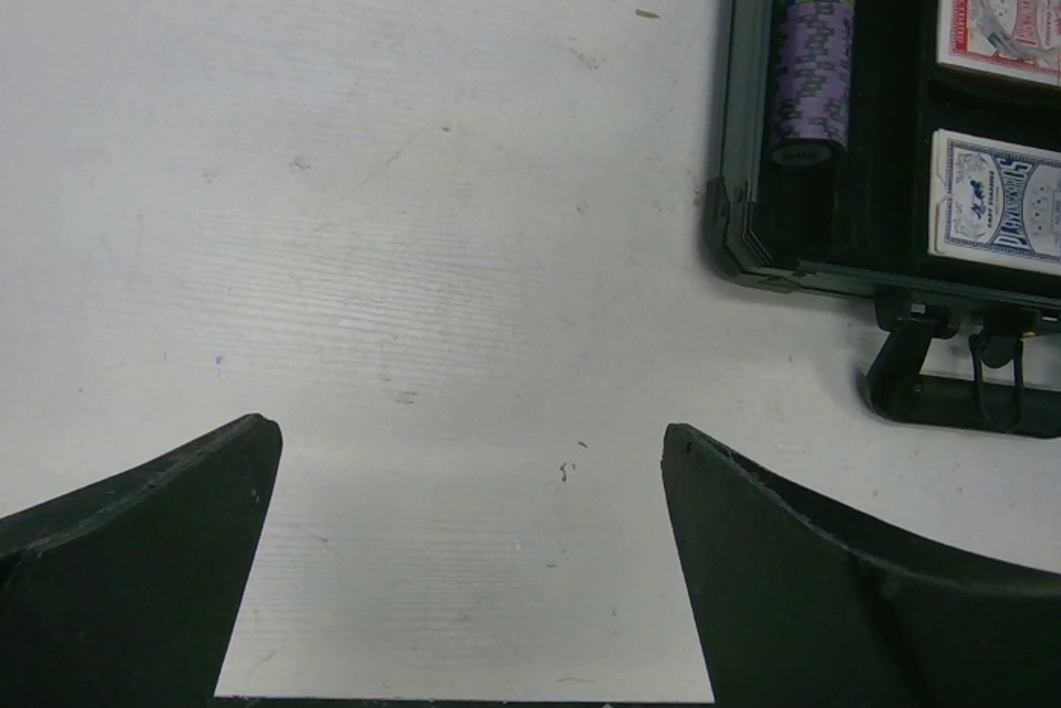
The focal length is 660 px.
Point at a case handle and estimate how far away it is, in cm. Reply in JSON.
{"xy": [917, 398], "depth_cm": 32.6}
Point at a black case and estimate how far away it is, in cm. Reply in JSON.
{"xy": [818, 229], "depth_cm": 32.4}
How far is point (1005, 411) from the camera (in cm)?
33.3
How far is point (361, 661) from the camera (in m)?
0.300
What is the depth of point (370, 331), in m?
0.310
